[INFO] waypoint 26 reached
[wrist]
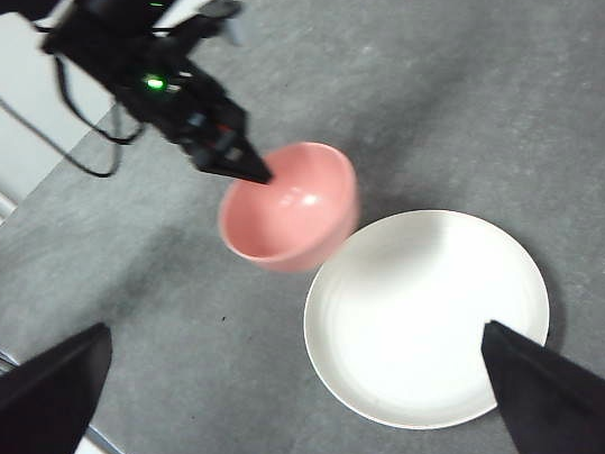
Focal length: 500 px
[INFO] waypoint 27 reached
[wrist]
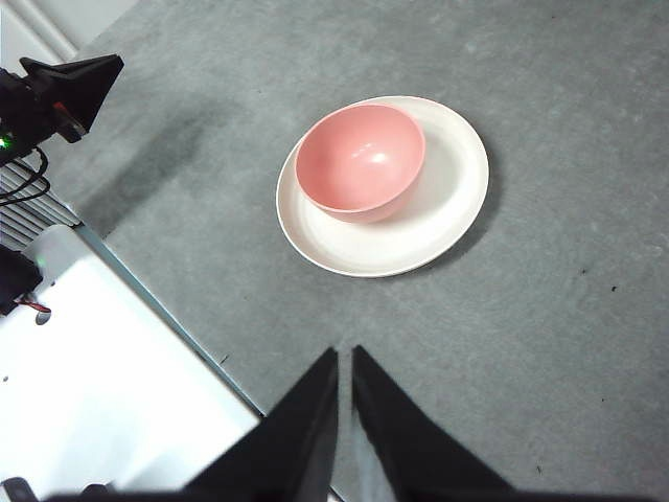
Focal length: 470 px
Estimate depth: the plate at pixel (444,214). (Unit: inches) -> 16.9
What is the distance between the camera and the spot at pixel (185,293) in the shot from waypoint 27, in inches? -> 18.7
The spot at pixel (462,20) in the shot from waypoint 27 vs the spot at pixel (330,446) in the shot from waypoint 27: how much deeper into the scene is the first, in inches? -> 17.2
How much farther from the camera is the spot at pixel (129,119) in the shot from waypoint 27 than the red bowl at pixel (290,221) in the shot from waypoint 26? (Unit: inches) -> 4.8
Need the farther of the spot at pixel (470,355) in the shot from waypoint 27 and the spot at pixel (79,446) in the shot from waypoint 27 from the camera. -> spot at pixel (79,446) in the shot from waypoint 27
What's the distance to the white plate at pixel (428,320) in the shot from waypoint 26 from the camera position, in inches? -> 17.3
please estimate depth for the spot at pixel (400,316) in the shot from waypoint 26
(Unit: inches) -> 17.7
